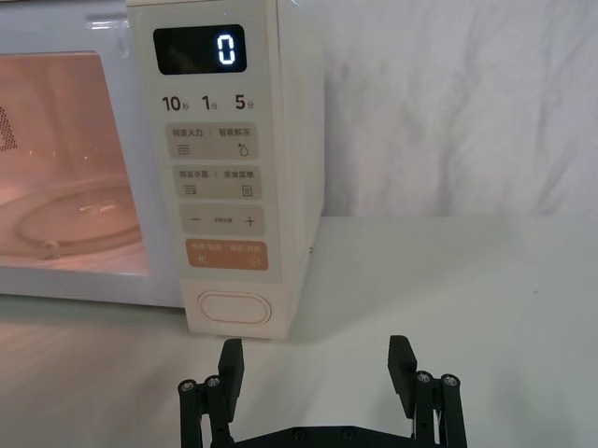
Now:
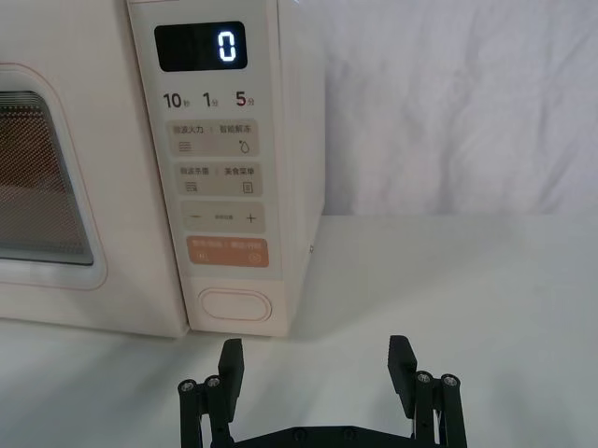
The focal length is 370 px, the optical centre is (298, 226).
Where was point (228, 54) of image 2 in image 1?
[227, 57]
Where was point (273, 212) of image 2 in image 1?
[272, 215]
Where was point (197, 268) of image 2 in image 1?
[196, 271]
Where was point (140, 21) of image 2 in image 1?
[138, 24]
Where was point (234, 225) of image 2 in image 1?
[233, 228]
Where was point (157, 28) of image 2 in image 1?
[156, 31]
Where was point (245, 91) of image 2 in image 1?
[244, 95]
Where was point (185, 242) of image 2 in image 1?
[184, 244]
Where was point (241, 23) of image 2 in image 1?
[240, 27]
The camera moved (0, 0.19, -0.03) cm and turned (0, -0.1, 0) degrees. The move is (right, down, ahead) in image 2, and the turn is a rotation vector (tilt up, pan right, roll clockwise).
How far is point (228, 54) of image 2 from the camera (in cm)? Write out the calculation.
In image 1: (227, 57)
Lens distortion: small
Without the rotation = (227, 57) rotated by (0, 0.1, 0) degrees = (228, 57)
Parallax in y = 57 - 54 = 3 px, too small to triangulate
Depth ≈ 20.3 cm
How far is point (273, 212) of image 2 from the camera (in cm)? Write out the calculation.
In image 1: (272, 215)
Lens distortion: small
Without the rotation = (272, 215) rotated by (0, 0.1, 0) degrees = (273, 215)
Parallax in y = 215 - 212 = 3 px, too small to triangulate
Depth ≈ 24.0 cm
